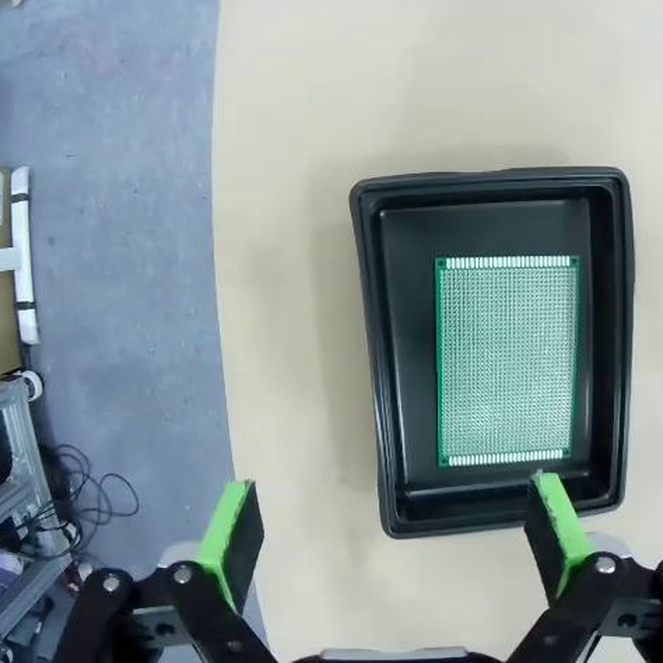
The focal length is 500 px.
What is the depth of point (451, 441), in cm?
28.1
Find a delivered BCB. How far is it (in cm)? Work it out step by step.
Pixel: (508, 360)
Endpoints: (436, 362), (576, 359)
Size in pixels = sqrt((576 - 436)^2 + (362 - 359)^2) = 140 px
Real size: about 8.0 cm
Distance = focal length * real size / size in pixels = 500 * 8.0 / 140 = 28.6 cm
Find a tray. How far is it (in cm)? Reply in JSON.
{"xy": [376, 353], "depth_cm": 24.1}
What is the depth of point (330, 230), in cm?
25.9
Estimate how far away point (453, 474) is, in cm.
28.6
